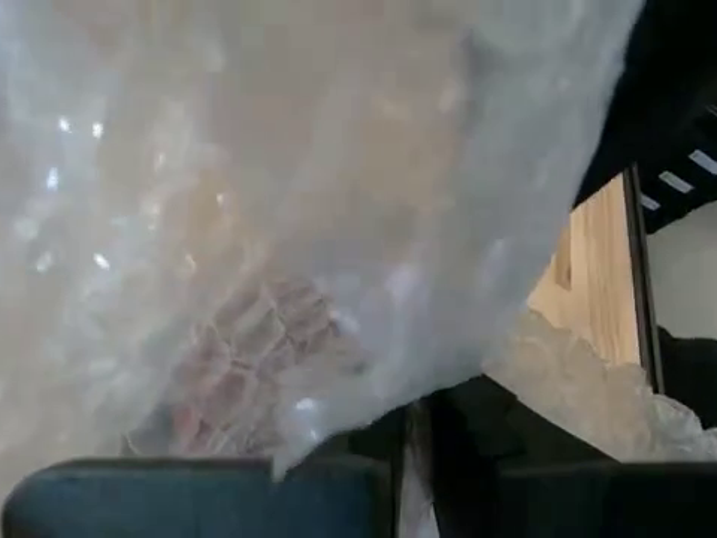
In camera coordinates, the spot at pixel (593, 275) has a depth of 13.8 inches.
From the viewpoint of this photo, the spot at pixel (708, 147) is 21.6 inches away.
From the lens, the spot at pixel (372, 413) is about 2.7 inches away.
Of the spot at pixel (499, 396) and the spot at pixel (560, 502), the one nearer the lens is the spot at pixel (560, 502).
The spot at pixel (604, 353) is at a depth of 12.5 inches.
